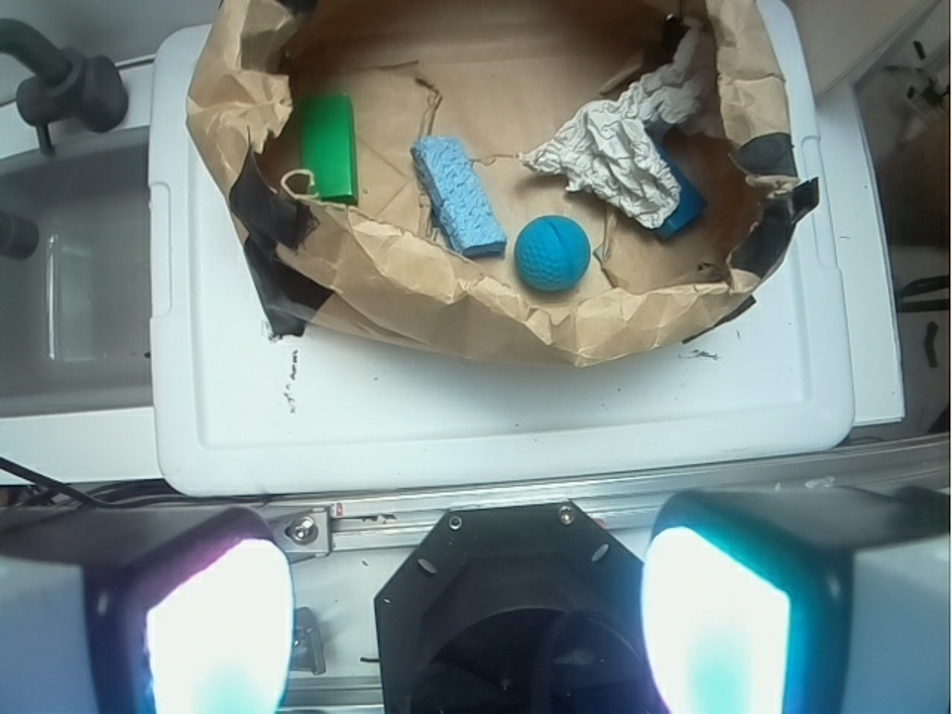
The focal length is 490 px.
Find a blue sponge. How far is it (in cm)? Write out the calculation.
Position in the image: (464, 216)
Edge pixels: (428, 137), (482, 255)
Size in pixels = √((482 − 428)² + (255 − 137)²) = 130 px
Physical size ≈ 7.4 cm
Distance = focal length × physical size / size in pixels = 490 × 7.4 / 130 = 27.9 cm
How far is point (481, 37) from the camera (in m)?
0.292
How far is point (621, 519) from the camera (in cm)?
28.7
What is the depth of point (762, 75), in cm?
18.7
